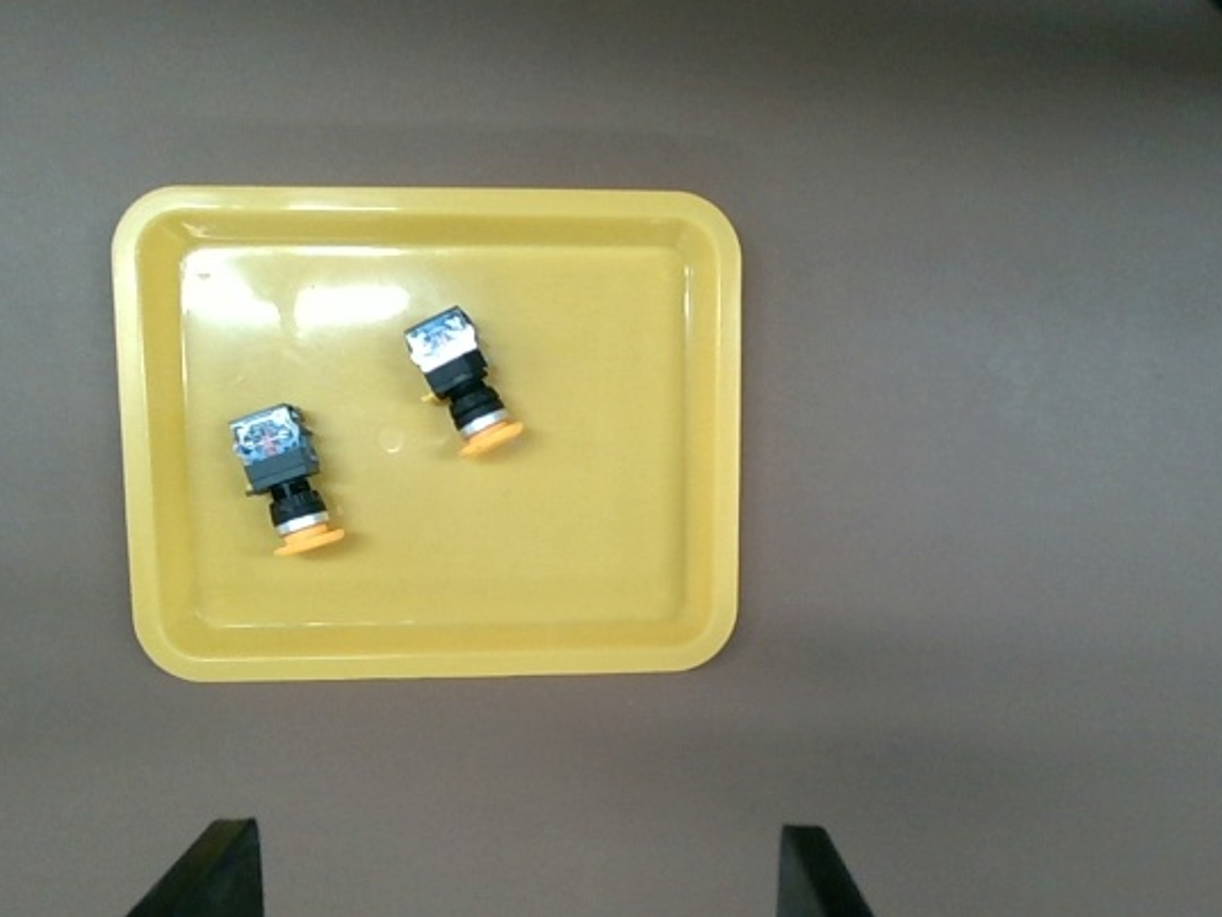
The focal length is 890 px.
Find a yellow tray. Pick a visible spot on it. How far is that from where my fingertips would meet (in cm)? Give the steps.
Where the fingertips would meet: at (529, 845), depth ≈ 16.4 cm
Yellow tray: at (603, 427), depth ≈ 51.1 cm
Ahead = object depth - fingertip depth = 51.1 - 16.4 = 34.7 cm
Right of the fingertips ≈ 2.0 cm
Down from the fingertips ≈ -11.5 cm
Distance = √(ahead² + right² + down²) = √(34.7² + 2.0² + (-11.5)²) = 36.6 cm
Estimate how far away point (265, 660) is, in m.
0.485
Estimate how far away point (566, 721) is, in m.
0.526
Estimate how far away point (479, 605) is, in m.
0.517
